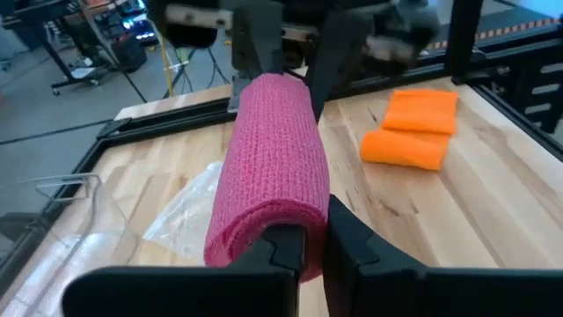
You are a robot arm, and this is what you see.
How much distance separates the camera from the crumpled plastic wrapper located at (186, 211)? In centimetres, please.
41.6cm.
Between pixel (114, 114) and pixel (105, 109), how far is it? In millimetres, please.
The distance is about 250mm.
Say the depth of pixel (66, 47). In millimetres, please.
Around 3477mm.
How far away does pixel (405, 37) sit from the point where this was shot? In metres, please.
0.194m or so.
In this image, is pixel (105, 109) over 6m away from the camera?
no
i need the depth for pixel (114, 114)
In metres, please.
Looks like 2.746m.
